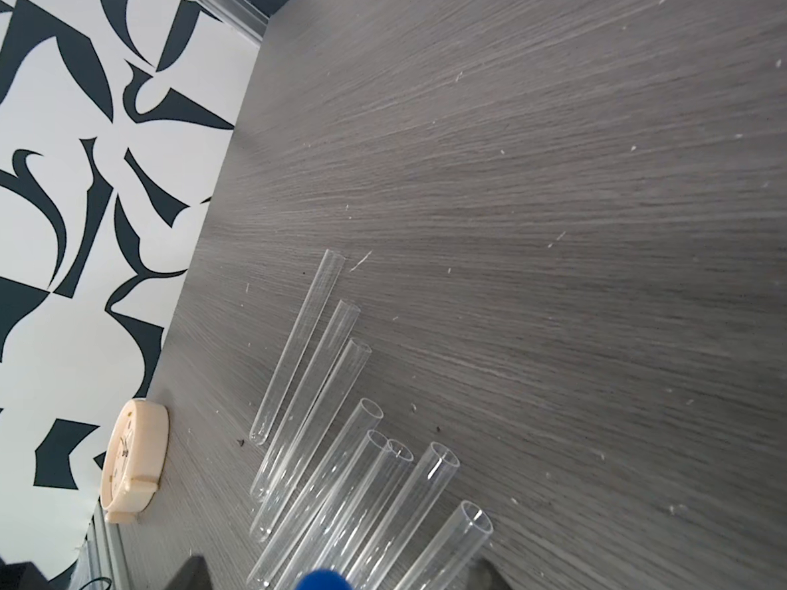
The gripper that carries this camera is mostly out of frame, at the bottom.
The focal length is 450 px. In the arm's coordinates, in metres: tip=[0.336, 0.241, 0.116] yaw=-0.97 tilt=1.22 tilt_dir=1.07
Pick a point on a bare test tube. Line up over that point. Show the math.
Bare test tube: at (332, 262)
Spot straight below the gripper: (355, 577)
Error right in the image: about -0.143 m
Error up in the image: about 0.210 m
Image right, in the arm's axes = (cos(yaw), sin(yaw)) = (cos(-0.97), sin(-0.97)) = (0.565, -0.825)
Image up, in the arm's axes = (-sin(yaw), cos(yaw)) = (0.825, 0.565)
Move = error right * image right + error up * image up = -0.143 * (0.565, -0.825) + 0.210 * (0.825, 0.565) = (0.092, 0.237) m
New position = tip + move = (0.336, 0.241) + (0.092, 0.237) = (0.428, 0.478) m
Length of the move = sqrt(0.092^2 + 0.237^2) = 0.254 m
Lined up before moving (within 0.02 m)? 0.254 >= 0.02, so no
